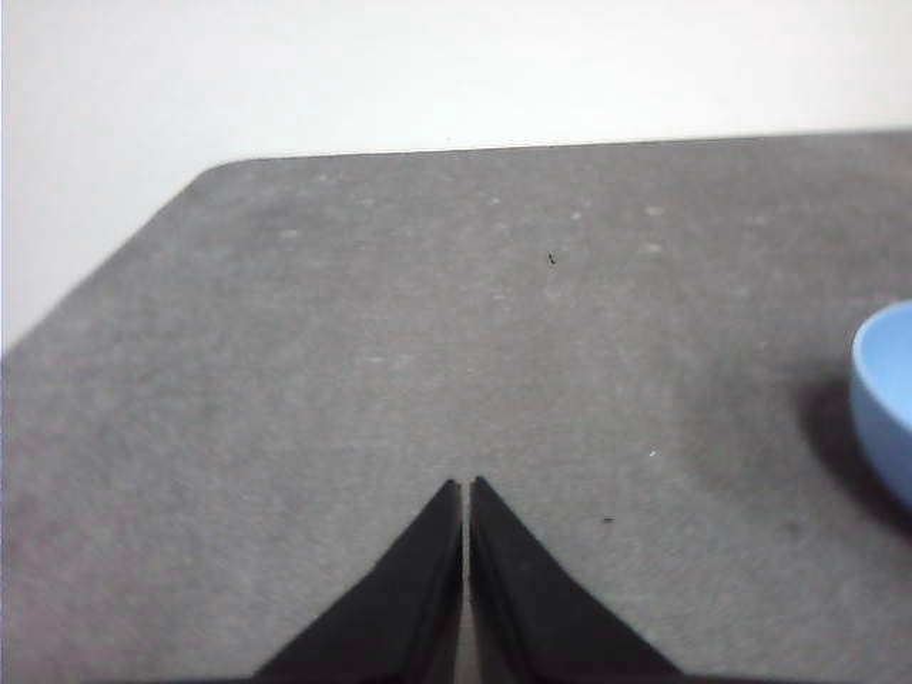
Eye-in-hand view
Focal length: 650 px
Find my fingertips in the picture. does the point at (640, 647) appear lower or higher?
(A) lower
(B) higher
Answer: A
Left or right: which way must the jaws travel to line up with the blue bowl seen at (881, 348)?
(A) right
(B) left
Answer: A
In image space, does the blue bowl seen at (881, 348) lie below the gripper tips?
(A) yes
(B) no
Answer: B
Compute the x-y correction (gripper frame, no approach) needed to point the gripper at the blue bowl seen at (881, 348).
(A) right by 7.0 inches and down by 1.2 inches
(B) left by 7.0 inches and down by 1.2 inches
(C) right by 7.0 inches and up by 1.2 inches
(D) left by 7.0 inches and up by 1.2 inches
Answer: A
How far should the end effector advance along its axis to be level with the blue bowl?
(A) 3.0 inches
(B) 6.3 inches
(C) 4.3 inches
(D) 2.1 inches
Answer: B
